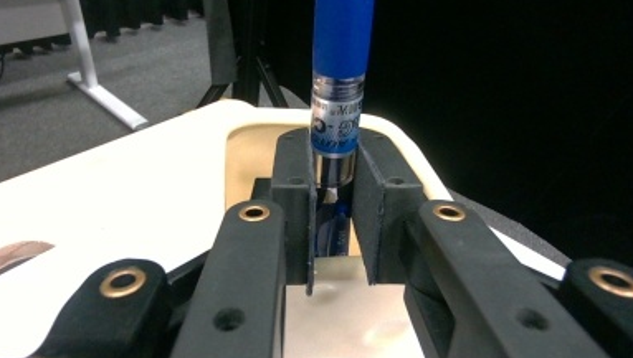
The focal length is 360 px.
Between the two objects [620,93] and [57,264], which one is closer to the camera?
[57,264]

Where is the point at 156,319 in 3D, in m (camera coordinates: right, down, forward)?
(-0.026, 0.022, 0.056)

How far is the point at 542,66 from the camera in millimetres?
721

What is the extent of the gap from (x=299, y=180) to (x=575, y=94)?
82.2 centimetres

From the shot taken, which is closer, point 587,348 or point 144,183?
point 587,348

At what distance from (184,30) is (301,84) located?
1.32m

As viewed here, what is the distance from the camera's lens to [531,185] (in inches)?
32.95

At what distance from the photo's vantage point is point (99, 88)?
1449 millimetres

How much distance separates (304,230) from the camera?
8.3 cm

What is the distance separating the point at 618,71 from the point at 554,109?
116 mm

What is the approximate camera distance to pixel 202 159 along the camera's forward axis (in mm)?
311

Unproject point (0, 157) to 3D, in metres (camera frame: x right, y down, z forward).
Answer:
(-1.033, -0.070, 1.128)

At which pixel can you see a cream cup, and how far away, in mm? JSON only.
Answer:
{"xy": [243, 134], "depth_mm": 141}

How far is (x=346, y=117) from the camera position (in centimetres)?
7.9

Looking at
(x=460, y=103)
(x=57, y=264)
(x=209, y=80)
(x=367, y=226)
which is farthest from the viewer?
(x=209, y=80)

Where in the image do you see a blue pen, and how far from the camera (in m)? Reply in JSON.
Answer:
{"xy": [342, 51], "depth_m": 0.068}

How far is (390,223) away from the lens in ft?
0.27

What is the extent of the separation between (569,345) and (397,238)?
4.0 centimetres

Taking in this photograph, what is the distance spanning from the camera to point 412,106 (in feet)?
3.13
